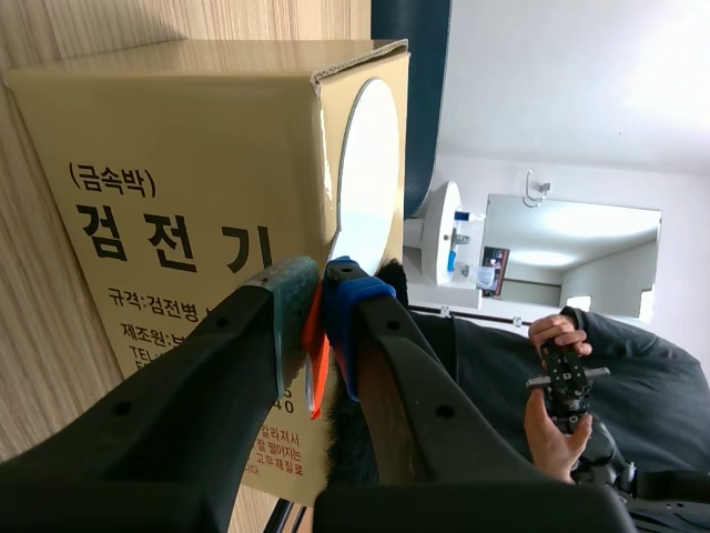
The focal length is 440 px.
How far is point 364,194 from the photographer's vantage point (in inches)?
5.47

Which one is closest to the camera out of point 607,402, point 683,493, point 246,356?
point 246,356

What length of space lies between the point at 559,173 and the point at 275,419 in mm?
2579

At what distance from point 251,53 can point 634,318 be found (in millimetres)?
2609

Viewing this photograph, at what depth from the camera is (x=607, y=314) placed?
241.5cm

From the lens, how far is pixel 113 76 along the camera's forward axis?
0.112 m

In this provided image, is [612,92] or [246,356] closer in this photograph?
[246,356]

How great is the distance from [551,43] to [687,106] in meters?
0.667

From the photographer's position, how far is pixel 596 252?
8.321ft

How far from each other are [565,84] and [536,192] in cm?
78.5

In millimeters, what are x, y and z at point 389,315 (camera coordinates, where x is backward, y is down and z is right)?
(-86, 10, 6)

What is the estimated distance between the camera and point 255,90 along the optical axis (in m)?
0.103

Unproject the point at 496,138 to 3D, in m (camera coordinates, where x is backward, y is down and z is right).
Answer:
(-2.275, -0.661, 0.709)

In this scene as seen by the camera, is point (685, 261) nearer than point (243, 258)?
No

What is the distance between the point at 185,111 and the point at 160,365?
7.0 centimetres

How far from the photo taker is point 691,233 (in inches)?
86.90

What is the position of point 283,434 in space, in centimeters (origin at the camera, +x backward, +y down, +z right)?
(-16.5, 6.5, -3.0)

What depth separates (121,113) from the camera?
0.116 m

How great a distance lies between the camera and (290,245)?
0.122 m

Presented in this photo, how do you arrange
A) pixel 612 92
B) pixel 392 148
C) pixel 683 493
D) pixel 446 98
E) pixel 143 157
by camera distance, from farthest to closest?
1. pixel 446 98
2. pixel 612 92
3. pixel 683 493
4. pixel 392 148
5. pixel 143 157

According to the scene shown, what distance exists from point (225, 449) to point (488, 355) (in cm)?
91.9

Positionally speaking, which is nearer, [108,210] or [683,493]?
[108,210]

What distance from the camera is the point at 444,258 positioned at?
7.496 feet
